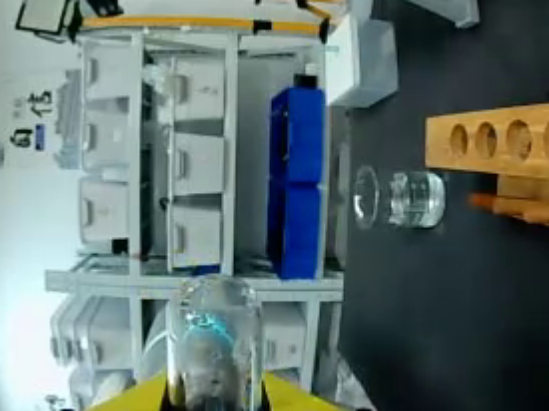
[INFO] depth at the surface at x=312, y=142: 1.79 m
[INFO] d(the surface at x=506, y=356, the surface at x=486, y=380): 0.04 m
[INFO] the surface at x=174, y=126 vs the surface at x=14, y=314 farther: the surface at x=14, y=314
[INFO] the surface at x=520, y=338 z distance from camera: 0.28 m
